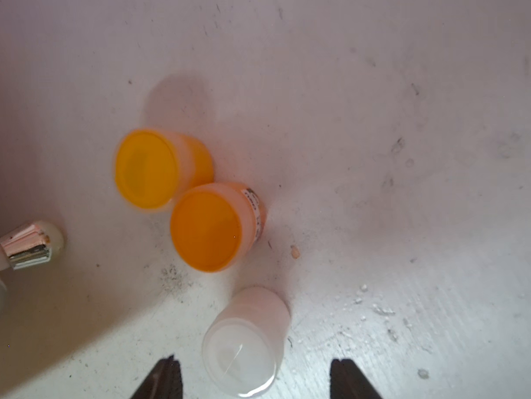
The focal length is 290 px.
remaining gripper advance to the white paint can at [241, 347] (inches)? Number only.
0.9
